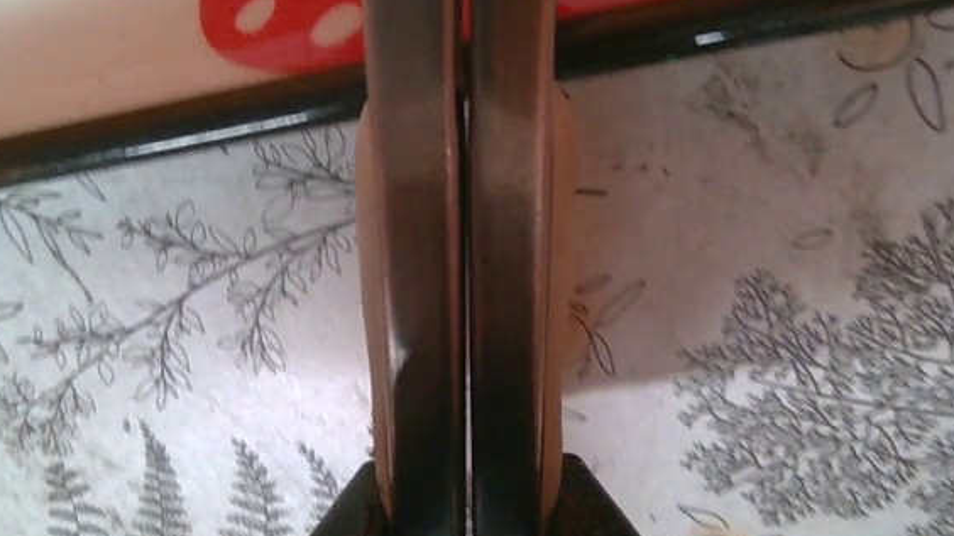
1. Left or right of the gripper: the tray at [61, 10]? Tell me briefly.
The tray at [61, 10]? left.
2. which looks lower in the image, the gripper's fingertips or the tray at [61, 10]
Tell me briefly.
In the image, the gripper's fingertips appear lower than the tray at [61, 10].
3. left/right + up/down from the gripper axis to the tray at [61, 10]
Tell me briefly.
It's 0.057 m left and 0.063 m up.
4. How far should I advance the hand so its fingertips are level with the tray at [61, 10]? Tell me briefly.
0.027 m forward.
